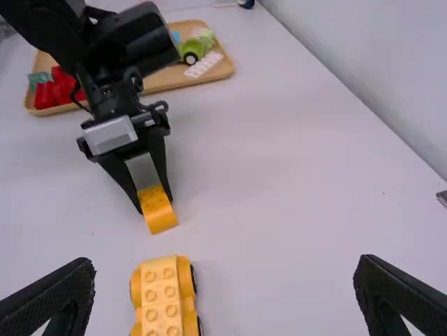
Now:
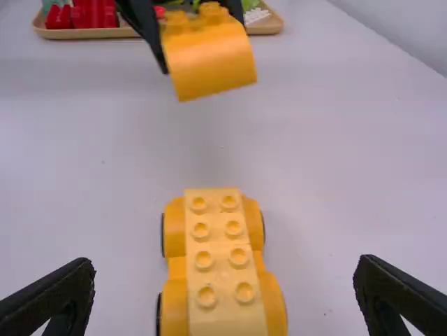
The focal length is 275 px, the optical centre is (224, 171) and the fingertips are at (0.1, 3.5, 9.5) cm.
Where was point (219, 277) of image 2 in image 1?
[158, 324]
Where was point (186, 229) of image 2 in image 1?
[142, 293]
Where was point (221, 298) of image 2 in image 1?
out of view
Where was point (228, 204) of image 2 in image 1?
[166, 274]
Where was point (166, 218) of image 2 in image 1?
[132, 283]
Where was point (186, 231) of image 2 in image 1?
[141, 295]
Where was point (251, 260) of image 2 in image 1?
[178, 310]
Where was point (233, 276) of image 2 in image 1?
[166, 323]
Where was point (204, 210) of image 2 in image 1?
[152, 280]
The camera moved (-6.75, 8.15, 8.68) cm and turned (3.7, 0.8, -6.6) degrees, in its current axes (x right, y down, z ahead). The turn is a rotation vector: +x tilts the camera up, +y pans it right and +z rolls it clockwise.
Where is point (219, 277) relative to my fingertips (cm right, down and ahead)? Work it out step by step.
Same point in image 1: (158, 324)
Lens distortion: small
With the camera's turn undone = (158, 324) rotated by (-3.7, -0.8, 6.6) degrees = (132, 339)
Parallax in x = 132 - 219 = -87 px
Pixels from centre = 132 - 224 = -92 px
Depth = (focal length × move right - pixels from centre × move ahead) / parallax = (275 × (-6.75) - (-92) × 8.68) / (-87) = (-1856.25 - (-798.56)) / (-87) = -1057.69 / (-87) = 12.2 cm
Right of the camera = (x - centre x) × depth / focal length = (219 - 224) × 12.2 / 275 = -0.2 cm
Down from the camera = (y - centre y) × depth / focal length = (277 - 171) × 12.2 / 275 = 4.7 cm
Offset = (right, down, depth) - fingertips = (-0.2, 4.7, 12.2) - (0.1, 3.5, 9.5) = (-0.3, 1.2, 2.7) cm
Would closing now pinch that exact spot? no
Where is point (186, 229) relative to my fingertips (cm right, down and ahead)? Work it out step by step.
Same point in image 1: (142, 293)
Lens distortion: small
With the camera's turn undone = (142, 293) rotated by (-3.7, -0.8, 6.6) degrees = (120, 305)
Parallax in y = 305 - 229 = 76 px
Pixels from centre = 305 - 171 = 134 px
Depth = (focal length × move down - pixels from centre × move ahead) / parallax = (275 × 8.15 - 134 × 8.68) / 76 = (2241.25 - 1163.12) / 76 = 1078.13 / 76 = 14.2 cm
Right of the camera = (x - centre x) × depth / focal length = (186 - 224) × 14.2 / 275 = -2.0 cm
Down from the camera = (y - centre y) × depth / focal length = (229 - 171) × 14.2 / 275 = 3.0 cm
Offset = (right, down, depth) - fingertips = (-2.0, 3.0, 14.2) - (0.1, 3.5, 9.5) = (-2.1, -0.5, 4.7) cm
Would closing now pinch that exact spot? no
